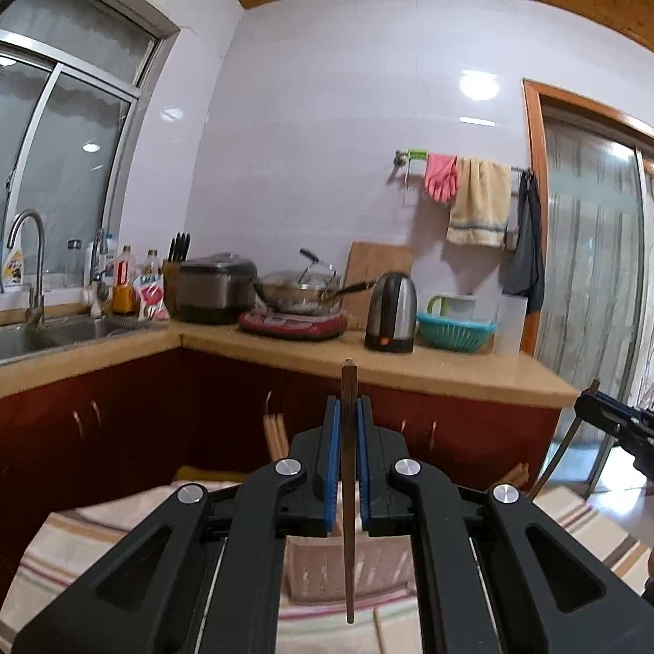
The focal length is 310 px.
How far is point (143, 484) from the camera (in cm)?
69.5
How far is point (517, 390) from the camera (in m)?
0.660
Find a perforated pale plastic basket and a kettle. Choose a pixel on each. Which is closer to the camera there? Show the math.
Perforated pale plastic basket: at (329, 571), depth ≈ 27.1 cm
Kettle: at (392, 312), depth ≈ 87.2 cm
Depths: 27.1 < 87.2
Answer: perforated pale plastic basket
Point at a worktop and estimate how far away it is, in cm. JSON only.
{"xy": [451, 375], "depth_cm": 74.2}
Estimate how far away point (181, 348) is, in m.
0.881
